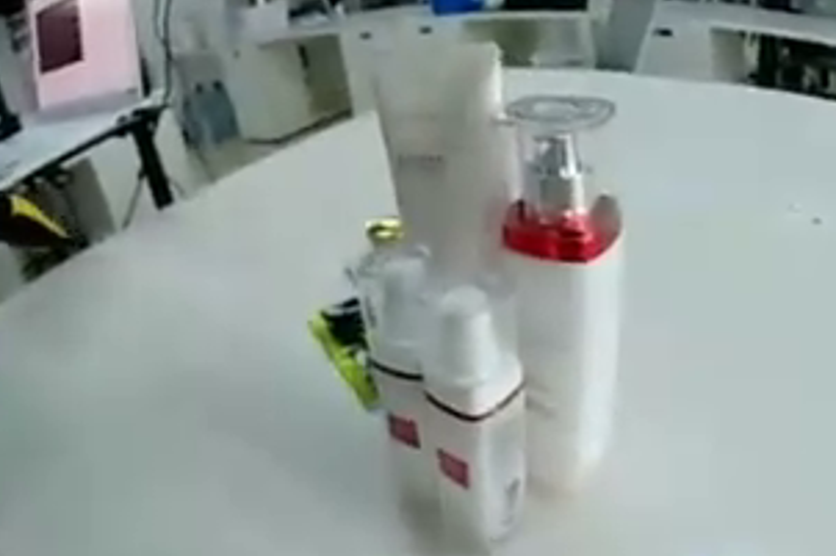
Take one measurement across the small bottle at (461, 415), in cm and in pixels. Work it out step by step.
Real span ≈ 3.2 cm
Opposite edges: (429, 417), (520, 413)
Apparent span = √((520 - 429)² + (417 - 413)²) = 91 px
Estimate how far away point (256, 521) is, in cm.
27.5
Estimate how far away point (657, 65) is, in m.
1.826
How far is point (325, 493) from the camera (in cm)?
28.2
